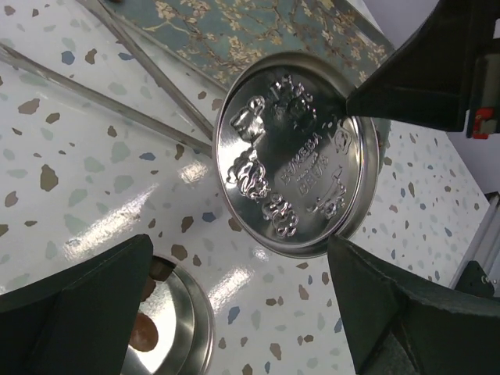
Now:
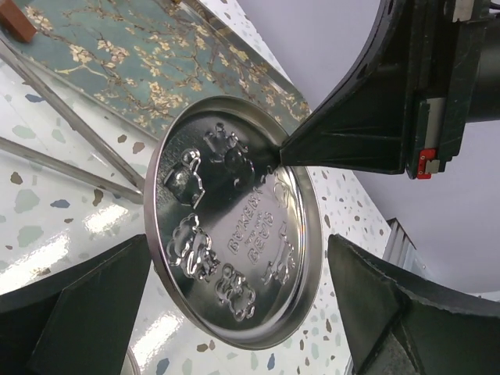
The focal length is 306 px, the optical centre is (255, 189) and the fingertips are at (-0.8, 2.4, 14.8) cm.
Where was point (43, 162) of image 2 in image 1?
[133, 117]
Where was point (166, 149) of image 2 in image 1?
[235, 97]
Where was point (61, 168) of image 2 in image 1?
[147, 122]
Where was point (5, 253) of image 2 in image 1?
[105, 197]
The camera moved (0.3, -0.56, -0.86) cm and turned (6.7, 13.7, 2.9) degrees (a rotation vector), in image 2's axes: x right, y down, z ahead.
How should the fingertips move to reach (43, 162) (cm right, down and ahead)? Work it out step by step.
Same point in image 1: (133, 117)
Lens distortion: small
With the camera's turn undone = (133, 117) rotated by (-6.7, -13.7, -2.9) degrees = (38, 156)
Disparity in y = 156 - 162 = -6 px, too small to triangulate
Depth by eye: about 28.6 cm
Right of the camera: about -20.1 cm
Down from the camera: about -2.6 cm
Offset = (right, down, depth) - fingertips = (-20.1, -2.6, 28.6) - (-0.8, 2.4, 14.8) = (-19.3, -5.0, 13.8) cm
Would the fingertips close on that exact spot? no
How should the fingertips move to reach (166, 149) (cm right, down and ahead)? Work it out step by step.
Same point in image 1: (235, 97)
Lens distortion: small
With the camera's turn undone = (235, 97) rotated by (-6.7, -13.7, -2.9) degrees = (157, 135)
Disparity in y = 135 - 149 = -14 px
Pixels from centre = 135 - 189 = -54 px
Depth = (focal length * move down - pixels from centre * move ahead) / disparity = (306 * (-0.56) - (-54) * (-0.86)) / (-14) = (-171.36 - 46.44) / (-14) = -217.8 / (-14) = 15.6 cm
Right of the camera = (x - centre x) * depth / focal length = (166 - 255) * 15.6 / 306 = -4.5 cm
Down from the camera = (y - centre y) * depth / focal length = (149 - 189) * 15.6 / 306 = -2.0 cm
Offset = (right, down, depth) - fingertips = (-4.5, -2.0, 15.6) - (-0.8, 2.4, 14.8) = (-3.7, -4.4, 0.8) cm
Would the fingertips close on that exact spot? no
